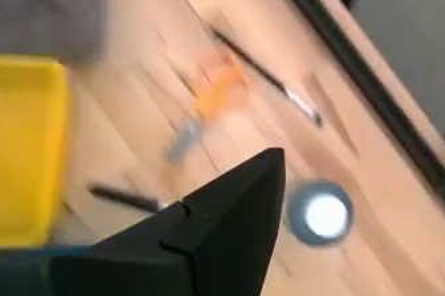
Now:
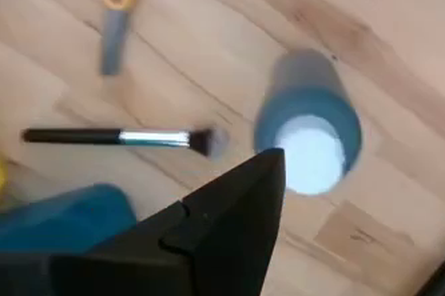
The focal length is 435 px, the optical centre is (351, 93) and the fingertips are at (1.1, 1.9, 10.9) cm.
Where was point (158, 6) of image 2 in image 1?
[223, 127]
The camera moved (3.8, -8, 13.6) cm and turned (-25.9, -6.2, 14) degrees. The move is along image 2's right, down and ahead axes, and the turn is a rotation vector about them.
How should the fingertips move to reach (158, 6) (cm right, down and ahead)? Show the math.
Match in image 1: (223, 127)
Lens distortion: small
Corrected for the turn = (223, 127) rotated by (25.9, 6.2, -14) degrees = (255, -48)
Shift in x = 255 - 158 = 97 px
Pixels from centre = 255 - 351 = -96 px
Depth = (focal length * move right - pixels from centre * move ahead) / shift = (435 * 3.8 - (-96) * 13.6) / 97 = (1653 - (-1305.6)) / 97 = 2958.6 / 97 = 30.5 cm
Right of the camera = (x - centre x) * depth / focal length = (158 - 351) * 30.5 / 435 = -13.5 cm
Down from the camera = (y - centre y) * depth / focal length = (6 - 93) * 30.5 / 435 = -6.1 cm
From the fingertips = (right, down, depth) - fingertips = (-13.5, -6.1, 30.5) - (1.1, 1.9, 10.9) = (-14.6, -8.0, 19.6) cm
Would the fingertips close on that exact spot? no
